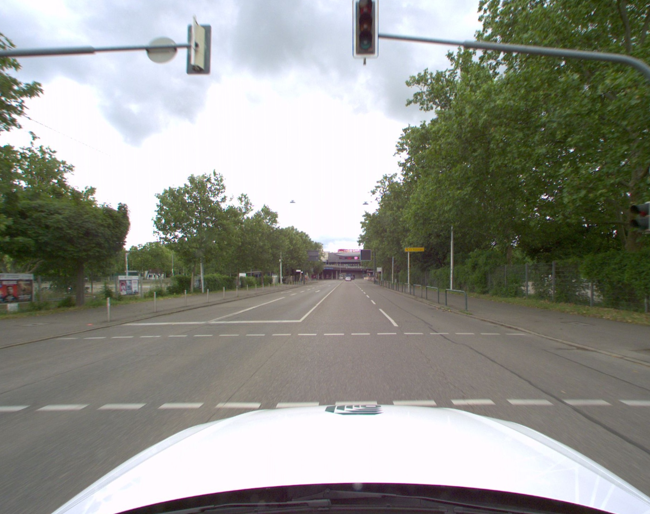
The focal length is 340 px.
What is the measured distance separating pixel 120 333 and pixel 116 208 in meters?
9.40

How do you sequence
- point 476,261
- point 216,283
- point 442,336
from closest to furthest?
point 442,336 → point 476,261 → point 216,283

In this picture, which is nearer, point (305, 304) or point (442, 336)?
point (442, 336)

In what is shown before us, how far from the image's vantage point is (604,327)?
881 cm

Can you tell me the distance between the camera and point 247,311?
1582cm

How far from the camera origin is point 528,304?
15.5 m

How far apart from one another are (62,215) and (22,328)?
6.27 meters

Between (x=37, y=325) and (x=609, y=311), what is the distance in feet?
63.4

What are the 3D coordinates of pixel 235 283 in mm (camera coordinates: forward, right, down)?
(42924, -10895, 3287)

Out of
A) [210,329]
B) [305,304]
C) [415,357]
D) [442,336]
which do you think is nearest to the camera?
[415,357]

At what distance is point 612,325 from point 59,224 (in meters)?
19.7

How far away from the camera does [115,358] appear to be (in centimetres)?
692

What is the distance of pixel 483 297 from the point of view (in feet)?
68.5

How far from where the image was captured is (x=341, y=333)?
361 inches

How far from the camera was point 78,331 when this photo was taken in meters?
10.6

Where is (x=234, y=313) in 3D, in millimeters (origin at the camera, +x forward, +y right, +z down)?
(15304, -3940, 2489)

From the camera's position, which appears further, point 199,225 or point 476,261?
point 199,225

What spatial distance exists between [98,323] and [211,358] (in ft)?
26.6

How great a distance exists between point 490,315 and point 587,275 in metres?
4.86

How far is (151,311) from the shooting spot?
16.0 metres

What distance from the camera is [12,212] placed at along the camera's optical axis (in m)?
14.2

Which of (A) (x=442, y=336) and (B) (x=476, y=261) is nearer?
(A) (x=442, y=336)

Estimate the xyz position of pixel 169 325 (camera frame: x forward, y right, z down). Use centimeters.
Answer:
(1171, -515, 228)
